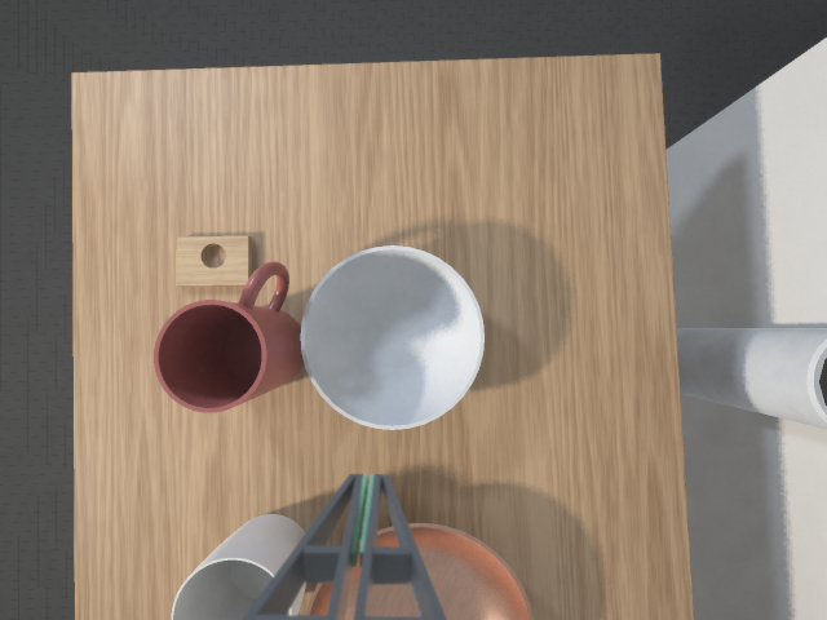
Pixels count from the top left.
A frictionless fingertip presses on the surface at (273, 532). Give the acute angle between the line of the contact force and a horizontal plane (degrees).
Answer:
4
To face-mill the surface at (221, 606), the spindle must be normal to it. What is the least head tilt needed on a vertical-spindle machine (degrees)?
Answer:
86
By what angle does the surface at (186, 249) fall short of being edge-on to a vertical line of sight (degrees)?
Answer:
90
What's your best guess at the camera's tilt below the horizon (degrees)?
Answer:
88
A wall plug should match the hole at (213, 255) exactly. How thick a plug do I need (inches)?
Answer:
0.8
